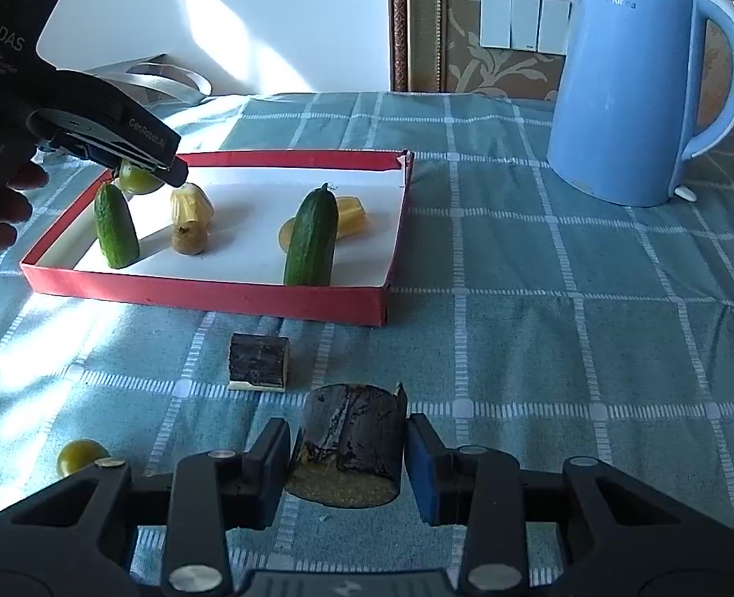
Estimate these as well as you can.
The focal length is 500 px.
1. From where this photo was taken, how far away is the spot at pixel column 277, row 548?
23.8 cm
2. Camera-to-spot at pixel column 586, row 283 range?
37.8 cm
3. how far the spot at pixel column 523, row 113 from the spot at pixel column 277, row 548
57.3 cm
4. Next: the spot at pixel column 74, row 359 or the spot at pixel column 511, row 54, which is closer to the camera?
The spot at pixel column 74, row 359
